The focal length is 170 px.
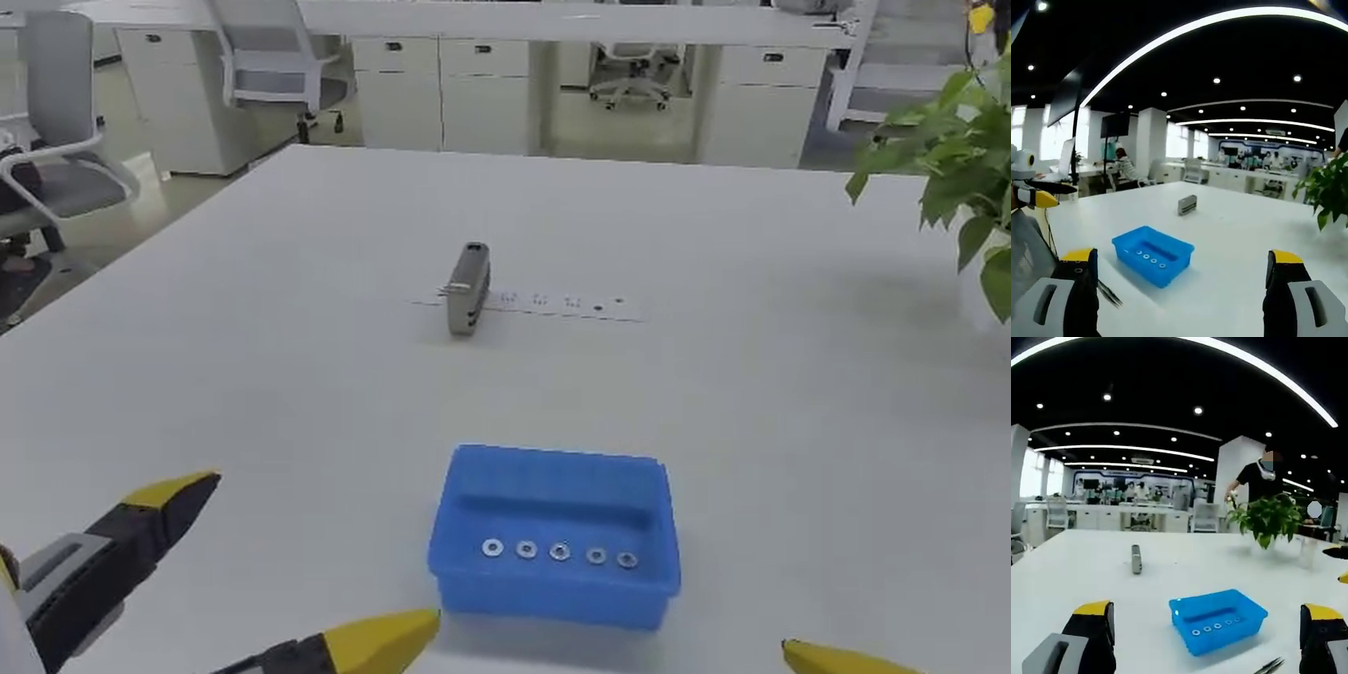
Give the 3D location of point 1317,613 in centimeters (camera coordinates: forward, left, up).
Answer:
(5.7, -7.8, -6.2)

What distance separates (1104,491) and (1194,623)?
18.415 feet

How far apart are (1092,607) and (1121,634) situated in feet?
0.78

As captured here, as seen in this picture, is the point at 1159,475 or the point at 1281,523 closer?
the point at 1281,523

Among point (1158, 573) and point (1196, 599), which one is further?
point (1158, 573)

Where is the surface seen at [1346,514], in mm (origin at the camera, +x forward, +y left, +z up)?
(3218, -5018, -90)

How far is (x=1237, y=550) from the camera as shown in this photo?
846mm

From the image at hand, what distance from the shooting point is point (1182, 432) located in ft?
12.60

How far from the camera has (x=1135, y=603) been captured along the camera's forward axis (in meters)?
0.35

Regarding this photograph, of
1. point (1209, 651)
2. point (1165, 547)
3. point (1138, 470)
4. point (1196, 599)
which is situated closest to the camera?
point (1209, 651)

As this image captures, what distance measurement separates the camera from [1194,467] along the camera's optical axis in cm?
579.2

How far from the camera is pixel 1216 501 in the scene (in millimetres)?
3852

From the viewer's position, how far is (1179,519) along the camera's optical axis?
286.7 cm

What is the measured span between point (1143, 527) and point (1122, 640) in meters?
4.46

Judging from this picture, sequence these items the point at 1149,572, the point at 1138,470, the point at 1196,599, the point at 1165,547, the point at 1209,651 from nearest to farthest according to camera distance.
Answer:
the point at 1209,651 → the point at 1196,599 → the point at 1149,572 → the point at 1165,547 → the point at 1138,470

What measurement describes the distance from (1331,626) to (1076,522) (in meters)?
2.98

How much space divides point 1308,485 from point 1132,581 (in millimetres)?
5667

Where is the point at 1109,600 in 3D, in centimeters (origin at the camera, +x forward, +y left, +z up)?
(34.2, 18.4, -22.3)

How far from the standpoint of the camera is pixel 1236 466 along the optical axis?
10.499 feet

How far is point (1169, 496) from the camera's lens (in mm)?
5759

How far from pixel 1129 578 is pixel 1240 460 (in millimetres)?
3128

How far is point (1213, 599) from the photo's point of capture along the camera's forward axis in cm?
32.2

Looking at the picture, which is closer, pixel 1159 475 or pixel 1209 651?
pixel 1209 651
